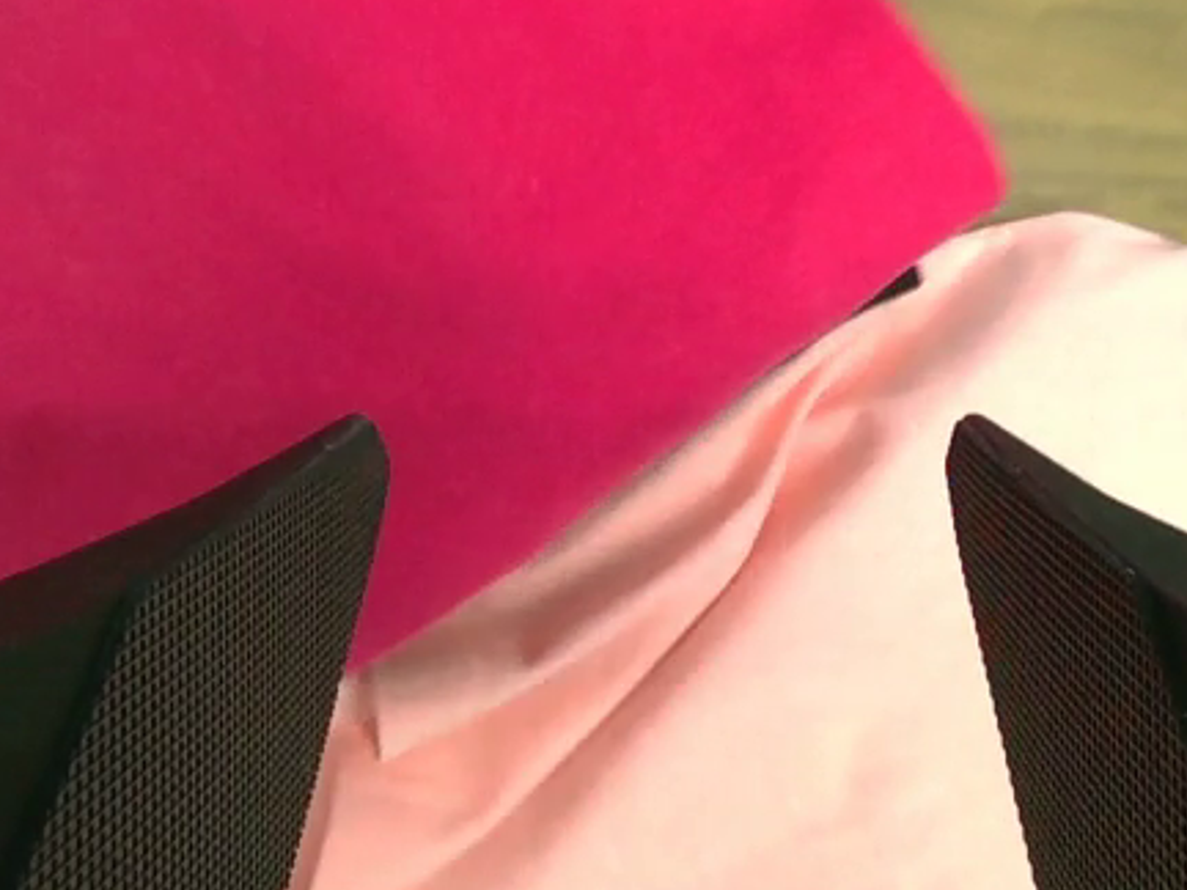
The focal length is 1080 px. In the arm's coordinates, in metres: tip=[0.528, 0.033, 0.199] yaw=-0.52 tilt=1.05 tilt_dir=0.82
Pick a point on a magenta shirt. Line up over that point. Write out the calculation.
Magenta shirt: pixel (234, 42)
Going straight down, the gripper lands at: (536, 440)
Gap right in the picture: about -0.060 m
Gap up in the picture: about 0.073 m
Picture right, in the arm's axes = (cos(yaw), sin(yaw)) = (cos(-0.52), sin(-0.52)) = (0.868, -0.497)
Picture up, in the arm's axes = (-sin(yaw), cos(yaw)) = (0.497, 0.868)
Move = gap right * picture right + gap up * picture up = -0.060 * (0.868, -0.497) + 0.073 * (0.497, 0.868) = (-0.016, 0.093) m
Goal = tip + move = (0.528, 0.033) + (-0.016, 0.093) = (0.512, 0.126) m
Length of the move = sqrt((-0.016)^2 + 0.093^2) = 0.094 m
Lined up already (within 0.02 m)? 0.094 >= 0.02, so no
